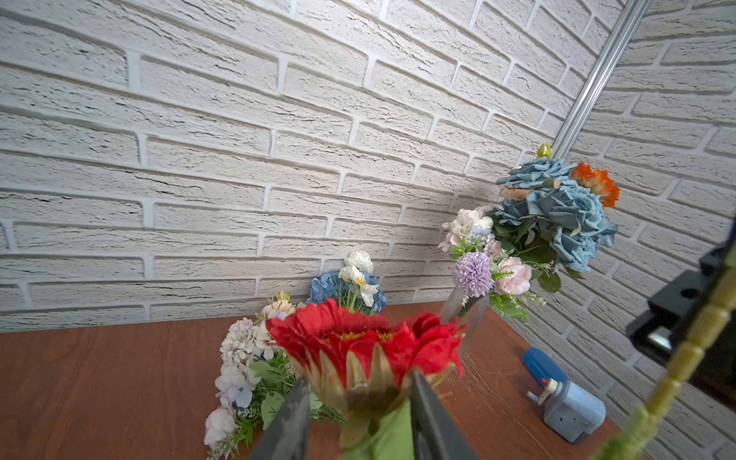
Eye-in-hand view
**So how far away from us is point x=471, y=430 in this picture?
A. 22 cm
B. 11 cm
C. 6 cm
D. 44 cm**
D. 44 cm

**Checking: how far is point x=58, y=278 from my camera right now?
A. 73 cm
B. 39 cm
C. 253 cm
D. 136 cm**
B. 39 cm

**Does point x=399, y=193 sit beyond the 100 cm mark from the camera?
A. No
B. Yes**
A. No

